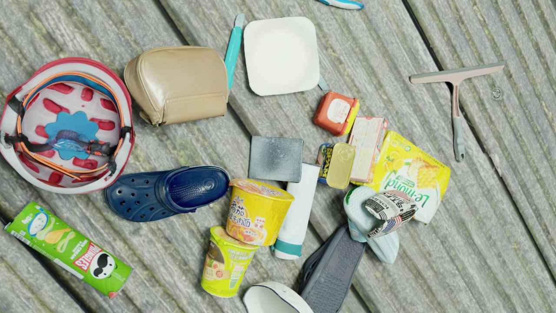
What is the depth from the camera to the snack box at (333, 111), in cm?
91.8
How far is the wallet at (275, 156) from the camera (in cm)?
88.2
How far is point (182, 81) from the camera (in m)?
0.732
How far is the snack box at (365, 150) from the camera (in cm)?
93.3
